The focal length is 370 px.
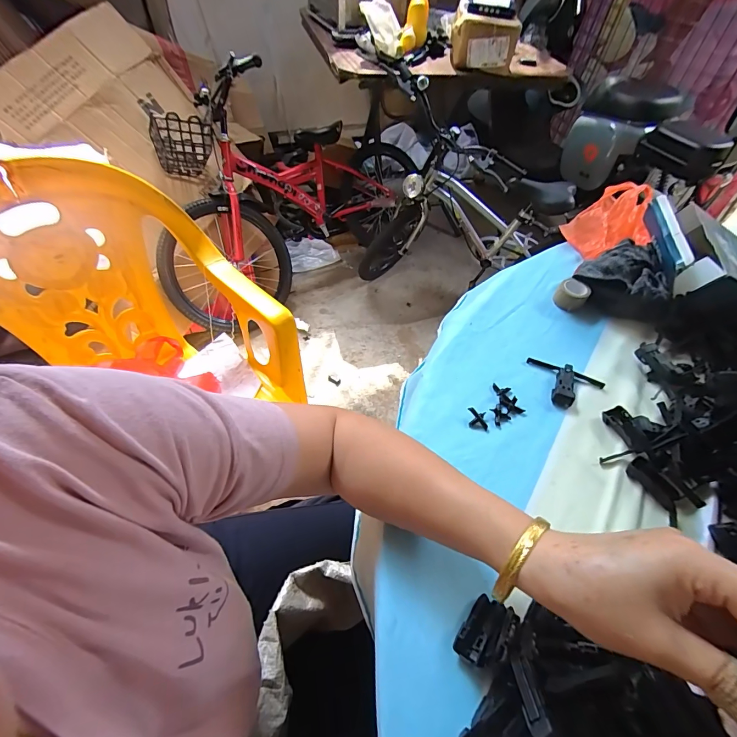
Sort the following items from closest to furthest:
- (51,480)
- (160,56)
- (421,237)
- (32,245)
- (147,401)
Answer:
(51,480) → (147,401) → (32,245) → (160,56) → (421,237)

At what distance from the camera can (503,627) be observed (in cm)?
26.7

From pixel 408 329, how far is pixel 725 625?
1.450 m

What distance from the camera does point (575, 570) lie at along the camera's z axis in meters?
0.195

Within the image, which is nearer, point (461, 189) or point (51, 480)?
point (51, 480)

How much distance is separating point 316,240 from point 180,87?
81.2cm

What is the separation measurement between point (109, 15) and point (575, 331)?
6.464 ft

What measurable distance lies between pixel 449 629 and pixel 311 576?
25.6cm

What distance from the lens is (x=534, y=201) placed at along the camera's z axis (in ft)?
4.397

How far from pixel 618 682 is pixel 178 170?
5.861 feet

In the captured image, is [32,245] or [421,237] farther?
[421,237]

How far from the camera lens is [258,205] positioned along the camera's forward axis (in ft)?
4.976

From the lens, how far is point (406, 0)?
1487 millimetres

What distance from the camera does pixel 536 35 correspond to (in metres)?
1.980

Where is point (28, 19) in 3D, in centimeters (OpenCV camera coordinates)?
(-142.6, -146.5, 156.0)

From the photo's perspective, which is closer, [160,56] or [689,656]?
[689,656]

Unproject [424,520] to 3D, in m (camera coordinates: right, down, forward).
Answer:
(0.040, 0.110, 0.269)

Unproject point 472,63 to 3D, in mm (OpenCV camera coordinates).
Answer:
(359, -1051, 1282)

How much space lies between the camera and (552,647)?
0.253 meters

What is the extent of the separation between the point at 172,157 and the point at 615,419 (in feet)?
5.443

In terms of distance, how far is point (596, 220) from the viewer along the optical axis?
0.585m

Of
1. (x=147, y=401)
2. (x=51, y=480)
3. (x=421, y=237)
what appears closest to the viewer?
(x=51, y=480)

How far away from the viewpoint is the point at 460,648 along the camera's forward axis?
10.51 inches
